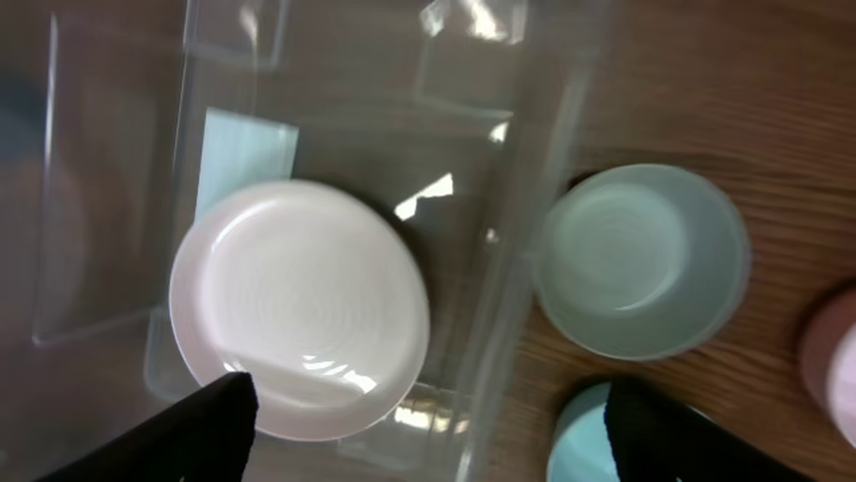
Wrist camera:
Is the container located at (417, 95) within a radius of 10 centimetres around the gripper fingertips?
no

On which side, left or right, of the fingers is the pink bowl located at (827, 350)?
Looks like right.

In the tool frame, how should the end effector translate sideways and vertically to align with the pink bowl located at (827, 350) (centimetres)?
Move the gripper 27 centimetres to the right and 12 centimetres down.

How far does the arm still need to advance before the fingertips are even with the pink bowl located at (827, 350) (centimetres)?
16 centimetres from the fingertips.

